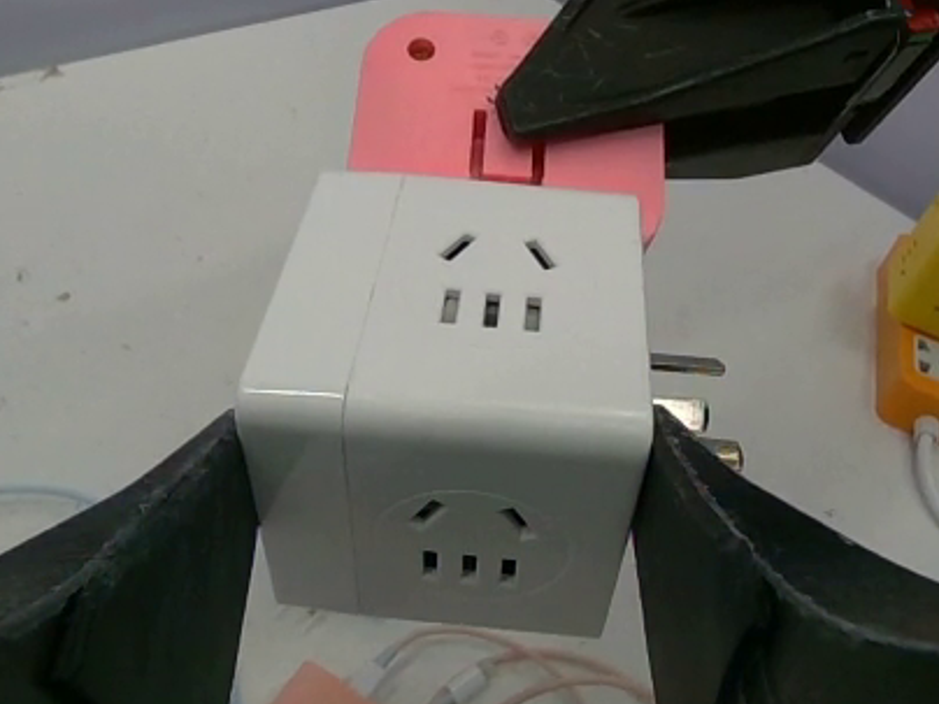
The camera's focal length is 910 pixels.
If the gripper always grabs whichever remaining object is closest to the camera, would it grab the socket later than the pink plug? no
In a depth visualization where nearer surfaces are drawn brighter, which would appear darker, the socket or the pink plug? the pink plug
